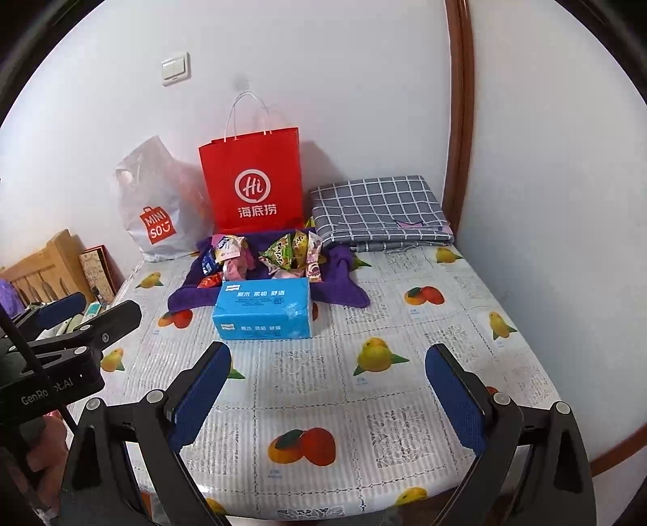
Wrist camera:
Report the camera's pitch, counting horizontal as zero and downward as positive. 36 degrees.
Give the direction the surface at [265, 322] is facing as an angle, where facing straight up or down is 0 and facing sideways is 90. 85 degrees.
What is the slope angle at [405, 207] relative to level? 25 degrees.
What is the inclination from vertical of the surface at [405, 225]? 84 degrees.
